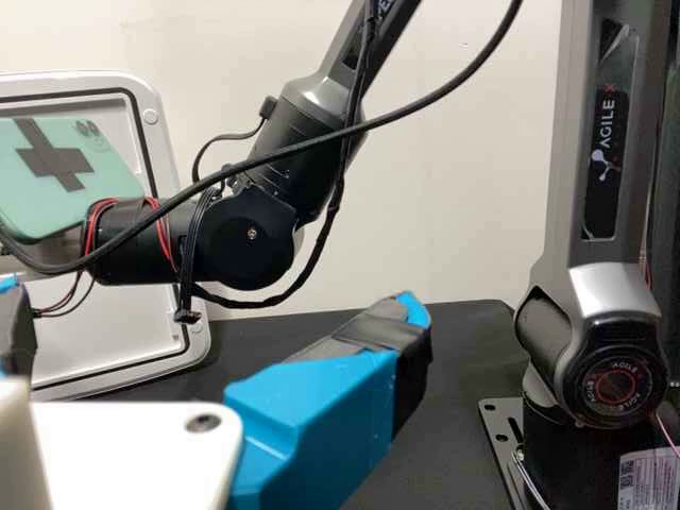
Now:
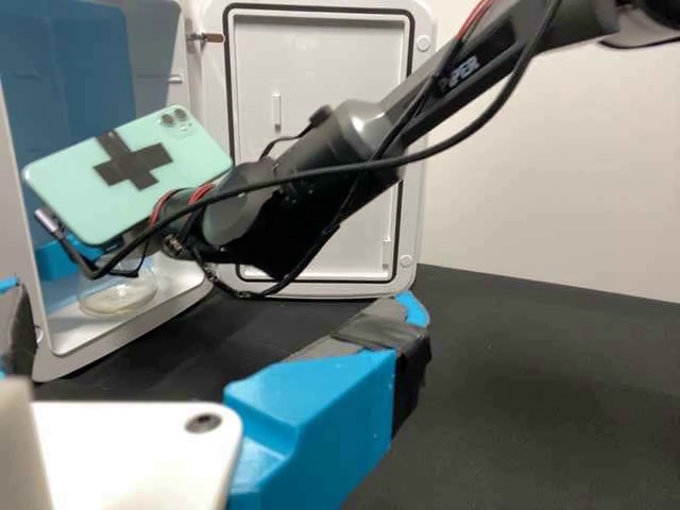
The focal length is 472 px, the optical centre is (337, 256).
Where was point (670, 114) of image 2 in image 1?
[402, 145]
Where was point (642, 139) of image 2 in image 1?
[386, 170]
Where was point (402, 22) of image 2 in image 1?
[122, 100]
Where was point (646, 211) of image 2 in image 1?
[408, 230]
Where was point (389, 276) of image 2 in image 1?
[182, 347]
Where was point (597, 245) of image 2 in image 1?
[379, 267]
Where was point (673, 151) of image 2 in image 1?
[412, 176]
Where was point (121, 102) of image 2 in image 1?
out of view
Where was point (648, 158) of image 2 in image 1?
[396, 185]
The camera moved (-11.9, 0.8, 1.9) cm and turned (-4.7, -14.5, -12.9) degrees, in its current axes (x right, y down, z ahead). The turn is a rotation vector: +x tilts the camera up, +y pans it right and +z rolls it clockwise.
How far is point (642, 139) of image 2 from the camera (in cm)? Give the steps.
In image 1: (386, 170)
Lens distortion: too large to triangulate
Depth: about 62.1 cm
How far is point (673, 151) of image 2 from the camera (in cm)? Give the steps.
In image 1: (412, 176)
Lens distortion: too large to triangulate
Depth: about 61.4 cm
